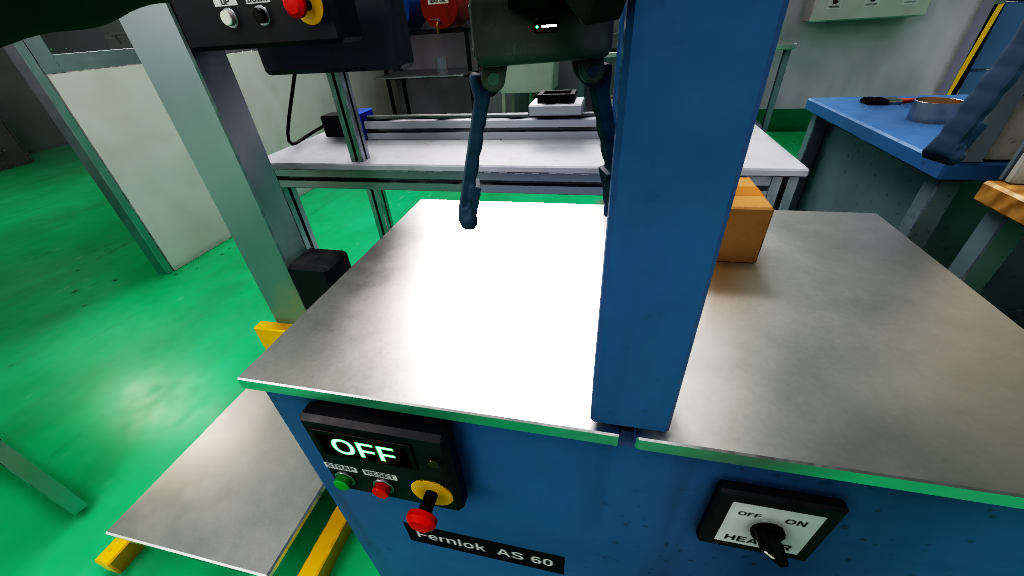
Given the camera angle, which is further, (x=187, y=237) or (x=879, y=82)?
(x=879, y=82)

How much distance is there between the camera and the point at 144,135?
2142 millimetres

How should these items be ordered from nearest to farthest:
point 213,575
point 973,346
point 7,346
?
1. point 973,346
2. point 213,575
3. point 7,346

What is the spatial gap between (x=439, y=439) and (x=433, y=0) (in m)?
4.284

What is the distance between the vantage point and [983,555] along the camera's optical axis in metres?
0.404

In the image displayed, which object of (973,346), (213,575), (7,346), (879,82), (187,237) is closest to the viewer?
(973,346)

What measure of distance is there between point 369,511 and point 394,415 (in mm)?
331

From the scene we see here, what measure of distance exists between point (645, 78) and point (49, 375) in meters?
2.554

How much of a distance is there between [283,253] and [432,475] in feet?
2.747

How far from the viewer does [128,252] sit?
8.533 ft

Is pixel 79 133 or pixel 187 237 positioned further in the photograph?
pixel 187 237

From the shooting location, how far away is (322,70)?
1004 mm

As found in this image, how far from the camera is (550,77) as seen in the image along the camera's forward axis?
368.3 cm

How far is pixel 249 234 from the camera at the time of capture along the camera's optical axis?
104.0cm

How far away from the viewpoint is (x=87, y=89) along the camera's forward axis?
74.56 inches

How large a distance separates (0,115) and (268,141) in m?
5.231

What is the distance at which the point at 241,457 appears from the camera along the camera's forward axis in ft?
3.675

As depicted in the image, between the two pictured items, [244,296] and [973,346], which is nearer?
[973,346]

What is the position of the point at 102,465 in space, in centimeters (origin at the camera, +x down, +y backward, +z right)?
(58.9, -129.5, -135.8)

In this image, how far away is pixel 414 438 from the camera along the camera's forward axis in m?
0.457

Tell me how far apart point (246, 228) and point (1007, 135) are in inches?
67.37

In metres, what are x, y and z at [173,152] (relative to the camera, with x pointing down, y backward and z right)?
(-0.795, -2.292, -1.987)

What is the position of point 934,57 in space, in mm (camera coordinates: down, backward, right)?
(-2055, -3481, 3766)
